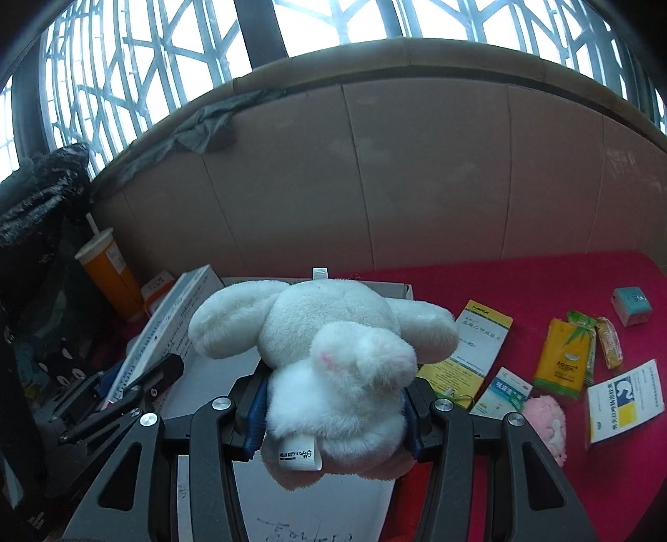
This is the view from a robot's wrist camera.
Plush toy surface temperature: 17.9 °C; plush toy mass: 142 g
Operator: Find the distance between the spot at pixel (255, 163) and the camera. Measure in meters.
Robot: 0.286 meters
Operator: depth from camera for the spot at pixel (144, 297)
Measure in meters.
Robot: 0.361 meters
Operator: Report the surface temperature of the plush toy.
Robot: The plush toy's surface temperature is 17.9 °C.
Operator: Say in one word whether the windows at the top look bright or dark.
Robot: Bright
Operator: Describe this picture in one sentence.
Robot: A black gripper holds a white plush toy over a white box, with a red cloth and assorted small packages around it and bright windows behind.
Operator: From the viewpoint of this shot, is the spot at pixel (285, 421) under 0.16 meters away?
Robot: yes
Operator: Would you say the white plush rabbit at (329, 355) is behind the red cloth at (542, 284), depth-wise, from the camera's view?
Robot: no
